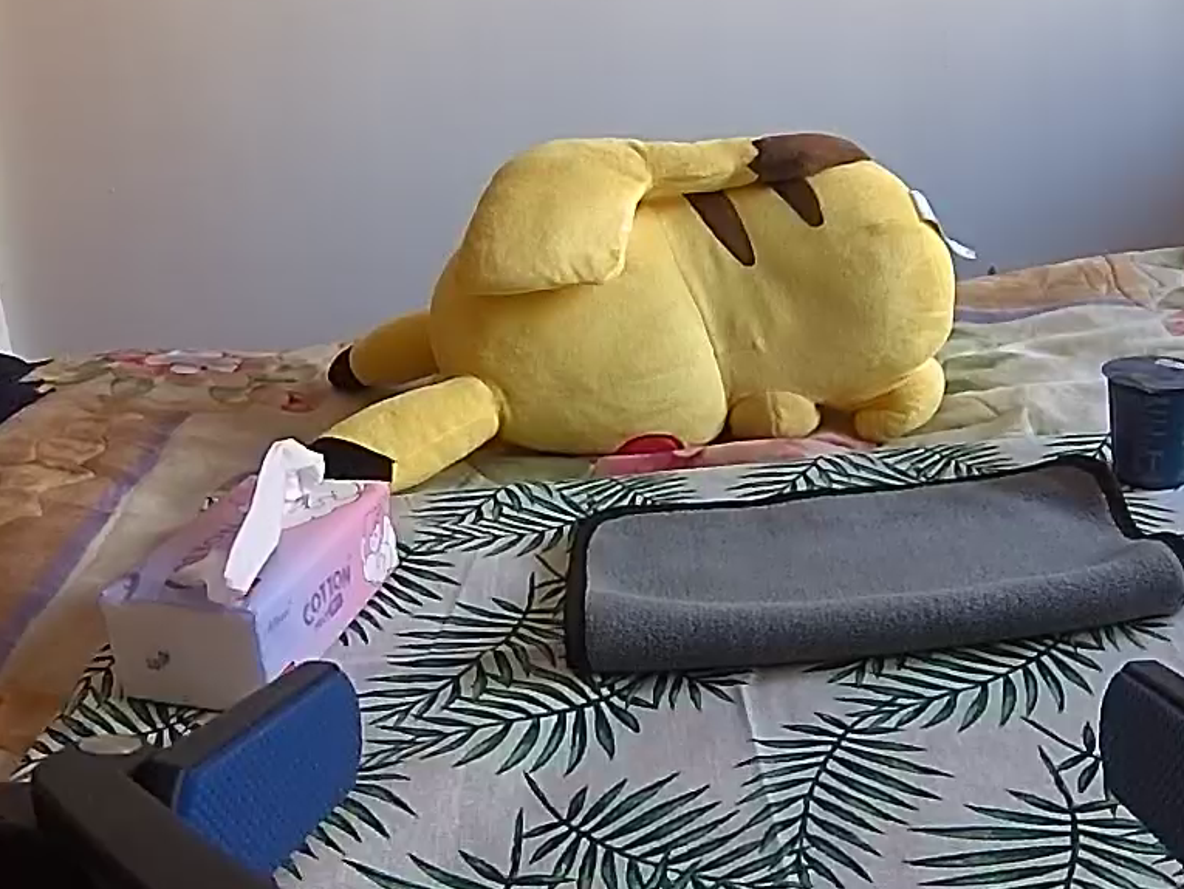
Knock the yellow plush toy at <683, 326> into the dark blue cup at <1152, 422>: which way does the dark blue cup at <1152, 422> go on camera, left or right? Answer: right
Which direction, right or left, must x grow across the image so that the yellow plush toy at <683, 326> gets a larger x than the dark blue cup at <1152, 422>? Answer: left
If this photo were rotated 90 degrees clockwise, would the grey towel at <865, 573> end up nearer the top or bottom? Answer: bottom
